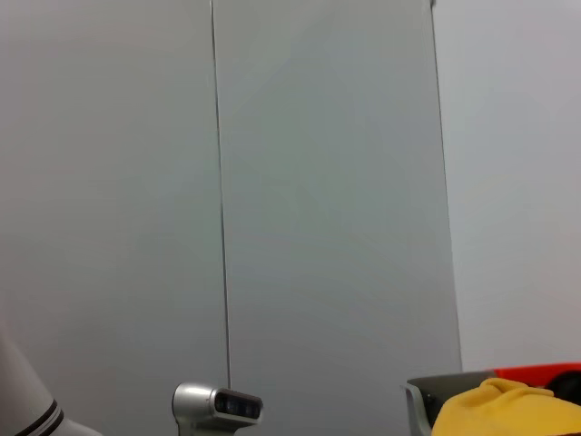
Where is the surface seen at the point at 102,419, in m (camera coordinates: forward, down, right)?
(0.738, 0.266, -0.258)

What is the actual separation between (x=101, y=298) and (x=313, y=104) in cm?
45.0

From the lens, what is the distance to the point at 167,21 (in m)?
0.85

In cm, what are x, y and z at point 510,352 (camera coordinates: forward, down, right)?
(83.9, 20.2, 32.4)

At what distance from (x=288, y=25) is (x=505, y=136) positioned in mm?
393

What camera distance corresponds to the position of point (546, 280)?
2.561 ft

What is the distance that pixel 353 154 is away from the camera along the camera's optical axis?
0.93m

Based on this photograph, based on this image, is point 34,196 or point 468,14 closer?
point 34,196

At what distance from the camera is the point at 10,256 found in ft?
2.39

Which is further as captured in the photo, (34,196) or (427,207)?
(427,207)

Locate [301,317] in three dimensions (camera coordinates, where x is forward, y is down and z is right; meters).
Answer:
(0.854, 0.152, 0.009)

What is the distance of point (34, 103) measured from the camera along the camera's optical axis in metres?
0.77

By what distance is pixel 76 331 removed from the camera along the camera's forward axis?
29.23 inches

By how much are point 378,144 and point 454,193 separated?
15.9cm

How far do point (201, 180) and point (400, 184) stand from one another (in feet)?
1.13

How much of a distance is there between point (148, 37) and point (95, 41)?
0.247ft

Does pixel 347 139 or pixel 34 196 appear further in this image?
pixel 347 139

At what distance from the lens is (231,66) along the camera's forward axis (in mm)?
873

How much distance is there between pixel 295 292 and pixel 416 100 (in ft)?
1.35

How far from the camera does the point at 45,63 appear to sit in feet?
2.55

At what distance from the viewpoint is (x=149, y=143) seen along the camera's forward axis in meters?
0.81
